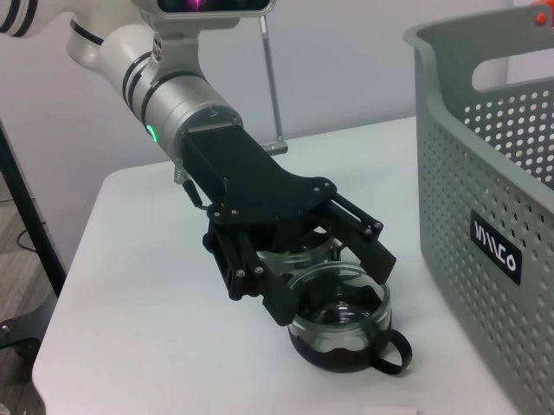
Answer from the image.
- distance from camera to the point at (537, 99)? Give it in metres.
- 0.442 metres, roughly.
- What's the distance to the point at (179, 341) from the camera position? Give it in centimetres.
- Its depth is about 41.9 centimetres.
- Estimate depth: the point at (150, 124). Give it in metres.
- Around 0.383 metres.
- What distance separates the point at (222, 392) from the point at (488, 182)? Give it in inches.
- About 8.8 inches apart.
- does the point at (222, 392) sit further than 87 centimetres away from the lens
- no
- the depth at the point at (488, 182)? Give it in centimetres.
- I'd say 28.6 centimetres.
